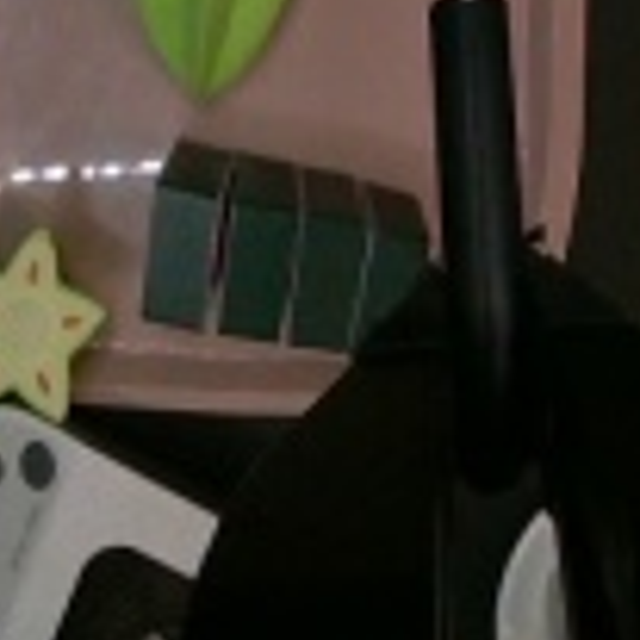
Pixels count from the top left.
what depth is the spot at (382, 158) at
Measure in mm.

350 millimeters

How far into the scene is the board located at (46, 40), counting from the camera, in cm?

33.5 centimeters

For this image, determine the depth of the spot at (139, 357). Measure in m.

0.370 meters

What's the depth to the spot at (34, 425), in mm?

351 millimeters

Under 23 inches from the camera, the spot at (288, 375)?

yes

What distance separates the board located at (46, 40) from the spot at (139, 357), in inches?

3.6 inches

